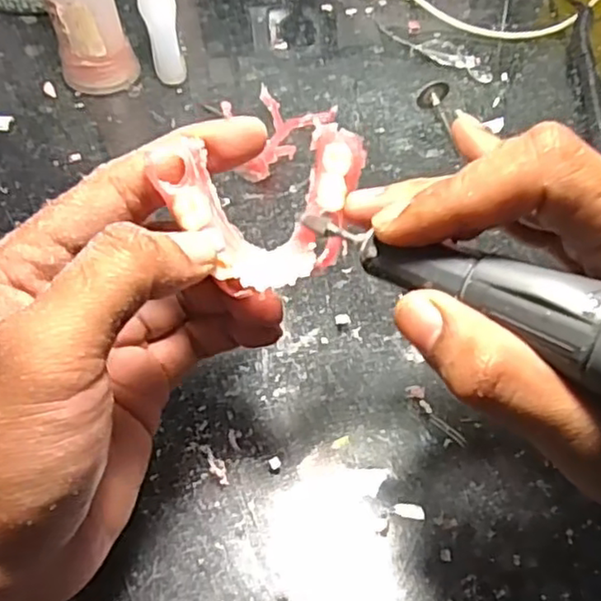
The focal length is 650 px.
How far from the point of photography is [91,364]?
0.17 metres

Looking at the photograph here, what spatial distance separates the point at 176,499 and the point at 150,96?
0.849ft

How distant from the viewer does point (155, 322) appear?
0.24 metres

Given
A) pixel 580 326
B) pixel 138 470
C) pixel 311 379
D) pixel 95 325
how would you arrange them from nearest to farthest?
pixel 580 326 → pixel 95 325 → pixel 138 470 → pixel 311 379

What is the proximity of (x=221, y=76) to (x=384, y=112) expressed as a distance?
10.5 cm

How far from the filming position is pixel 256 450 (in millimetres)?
263

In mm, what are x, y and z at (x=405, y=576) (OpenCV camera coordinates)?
(39, 102, 231)

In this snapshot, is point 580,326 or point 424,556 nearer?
point 580,326

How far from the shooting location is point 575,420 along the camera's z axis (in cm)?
15.4

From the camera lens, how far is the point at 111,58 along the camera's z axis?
40.3 cm

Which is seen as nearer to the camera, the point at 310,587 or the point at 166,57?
the point at 310,587

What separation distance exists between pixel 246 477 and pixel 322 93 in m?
0.25

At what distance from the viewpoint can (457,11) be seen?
1.532ft

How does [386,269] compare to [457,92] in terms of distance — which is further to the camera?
[457,92]

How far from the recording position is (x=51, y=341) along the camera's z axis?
163 mm

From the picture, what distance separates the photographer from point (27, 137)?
15.49 inches

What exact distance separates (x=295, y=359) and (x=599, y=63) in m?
0.30

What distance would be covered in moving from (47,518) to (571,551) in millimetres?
181

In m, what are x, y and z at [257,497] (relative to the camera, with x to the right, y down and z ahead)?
(-0.016, 0.077, 0.250)

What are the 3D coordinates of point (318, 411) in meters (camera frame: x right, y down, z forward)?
(0.008, 0.048, 0.273)

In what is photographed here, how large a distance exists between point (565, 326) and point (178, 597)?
0.17 meters

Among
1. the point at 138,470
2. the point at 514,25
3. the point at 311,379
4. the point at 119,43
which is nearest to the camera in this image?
the point at 138,470

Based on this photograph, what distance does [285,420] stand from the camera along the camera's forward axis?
271 mm
